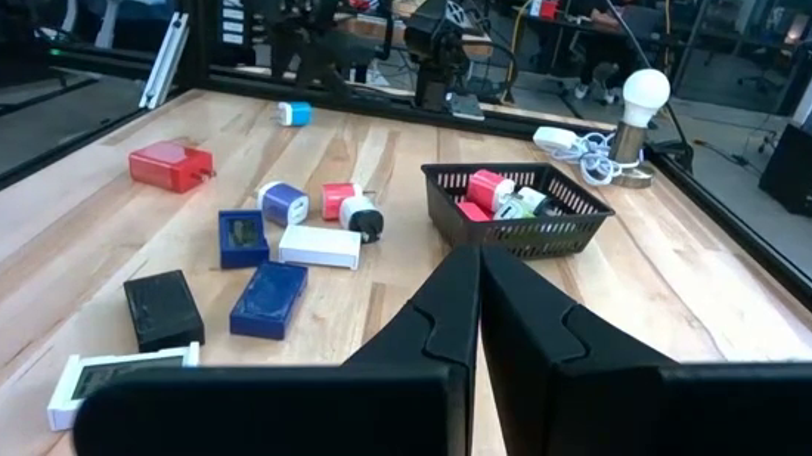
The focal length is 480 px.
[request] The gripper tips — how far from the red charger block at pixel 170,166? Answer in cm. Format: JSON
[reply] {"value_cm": 42.1}
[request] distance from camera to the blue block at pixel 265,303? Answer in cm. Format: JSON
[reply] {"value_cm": 31.1}
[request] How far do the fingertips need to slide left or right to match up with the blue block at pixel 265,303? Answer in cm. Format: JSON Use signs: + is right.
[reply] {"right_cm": -12.7}
